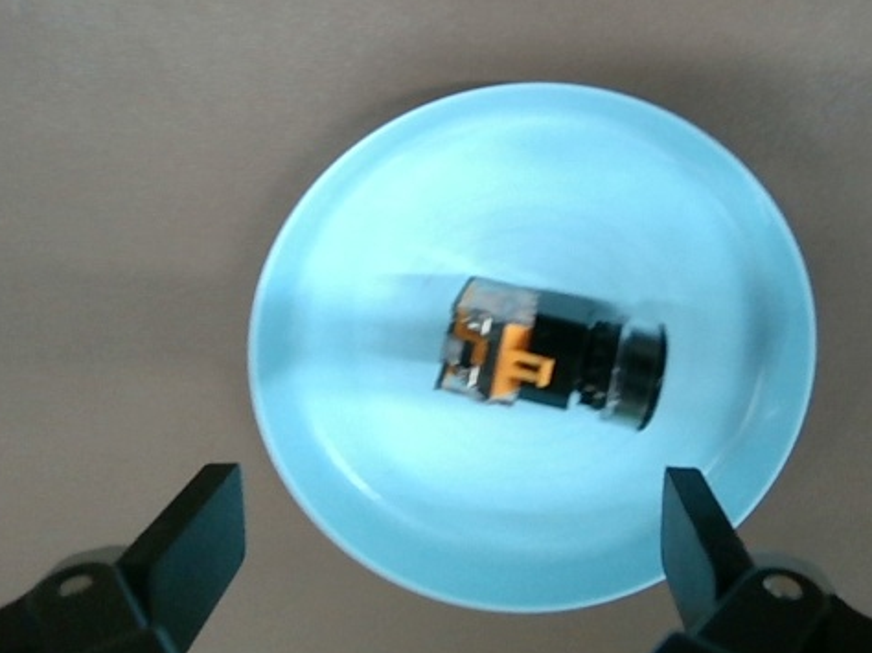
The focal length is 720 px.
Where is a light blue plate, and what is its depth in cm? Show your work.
Pixel: (547, 186)
Endpoints: (251, 346), (814, 346)
Size in pixels = 814 - 251 = 563 px
Real size: about 18.5 cm
Depth = focal length * real size / size in pixels = 720 * 18.5 / 563 = 23.7 cm
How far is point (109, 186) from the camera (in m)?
0.238
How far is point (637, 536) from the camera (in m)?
0.262
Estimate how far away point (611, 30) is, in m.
0.231
